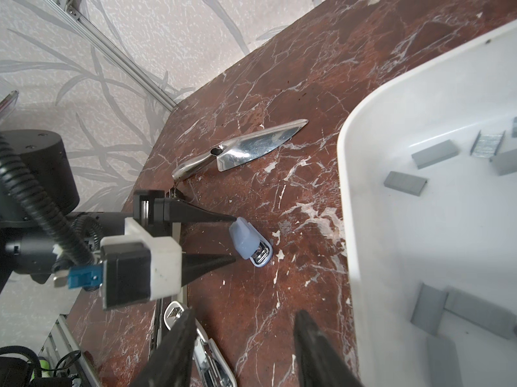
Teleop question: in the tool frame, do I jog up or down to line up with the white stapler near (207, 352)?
down
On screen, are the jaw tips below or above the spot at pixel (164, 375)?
above
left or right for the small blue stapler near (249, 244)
right
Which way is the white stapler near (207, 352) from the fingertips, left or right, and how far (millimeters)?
left: 33 millimeters
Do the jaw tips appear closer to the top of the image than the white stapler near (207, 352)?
yes
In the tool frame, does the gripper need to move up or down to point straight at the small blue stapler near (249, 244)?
down
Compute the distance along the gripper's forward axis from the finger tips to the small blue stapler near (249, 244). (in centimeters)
approximately 12.2 centimeters
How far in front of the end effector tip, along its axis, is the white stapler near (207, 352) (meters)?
approximately 0.071 meters
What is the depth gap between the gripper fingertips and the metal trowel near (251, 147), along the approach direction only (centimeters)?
approximately 27.9 centimeters
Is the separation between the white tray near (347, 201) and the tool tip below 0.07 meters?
no
